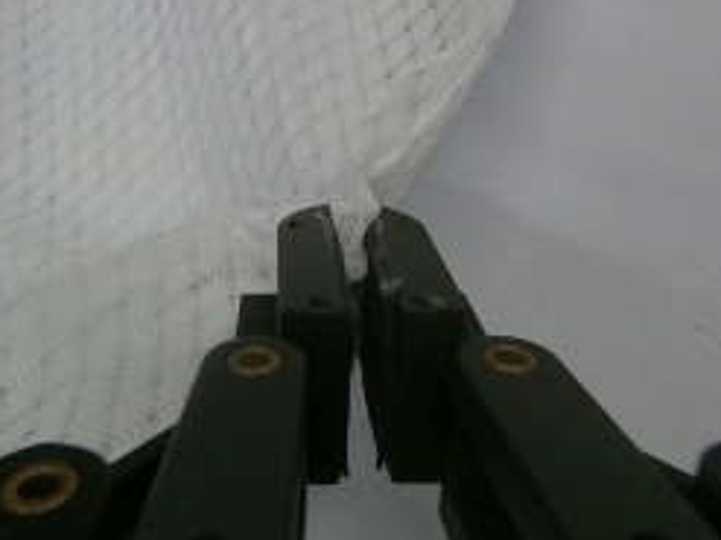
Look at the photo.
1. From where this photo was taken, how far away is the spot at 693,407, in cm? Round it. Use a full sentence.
The depth of the spot at 693,407 is 11 centimetres.
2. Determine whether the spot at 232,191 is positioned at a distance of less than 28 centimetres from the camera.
yep
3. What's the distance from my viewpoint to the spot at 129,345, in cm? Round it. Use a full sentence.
The distance from the camera to the spot at 129,345 is 12 centimetres.
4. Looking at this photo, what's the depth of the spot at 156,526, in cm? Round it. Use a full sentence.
The estimated depth of the spot at 156,526 from the camera is 5 centimetres.
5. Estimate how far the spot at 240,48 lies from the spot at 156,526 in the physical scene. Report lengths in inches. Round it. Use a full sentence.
Measured point to point, the spot at 156,526 and the spot at 240,48 are 5 inches apart.
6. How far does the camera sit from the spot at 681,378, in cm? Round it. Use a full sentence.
In this image, the depth of the spot at 681,378 is roughly 11 centimetres.
